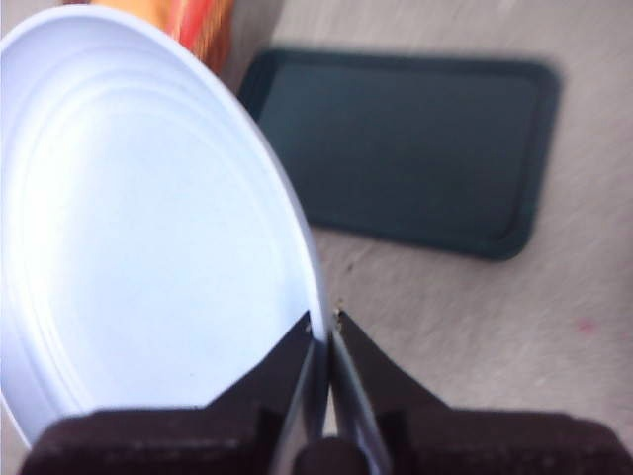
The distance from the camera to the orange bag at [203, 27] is 38.6 cm.
